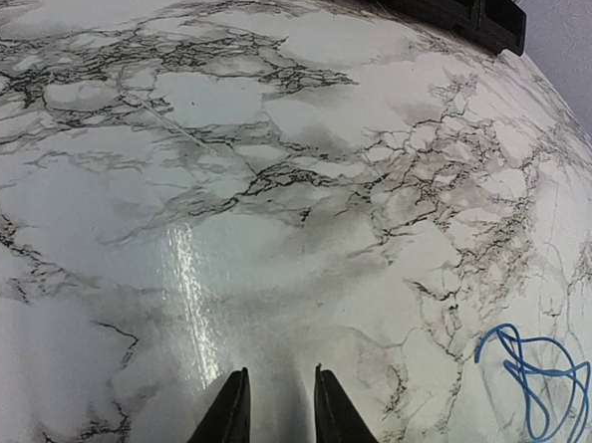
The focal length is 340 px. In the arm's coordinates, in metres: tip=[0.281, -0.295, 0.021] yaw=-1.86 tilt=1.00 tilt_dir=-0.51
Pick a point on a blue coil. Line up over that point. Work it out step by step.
Blue coil: at (519, 368)
Spot straight below the gripper: (270, 386)
Gap right in the image ≈ 0.139 m
Gap up in the image ≈ -0.007 m (as if seen from straight overhead; perspective puts the point's pixel above the landing spot)
Image right, in the arm's axes = (cos(yaw), sin(yaw)) = (cos(-1.86), sin(-1.86)) = (-0.285, -0.958)
Image up, in the arm's axes = (-sin(yaw), cos(yaw)) = (0.958, -0.285)
Move = gap right × image right + gap up × image up = 0.139 × (-0.285, -0.958) + (-0.007) × (0.958, -0.285) = (-0.046, -0.131) m
Target = tip + move = (0.281, -0.295) + (-0.046, -0.131) = (0.235, -0.426) m
Length of the move = √((-0.046)² + (-0.131)²) = 0.139 m
Already lined up (within 0.02 m)? 0.139 ≥ 0.02, so no
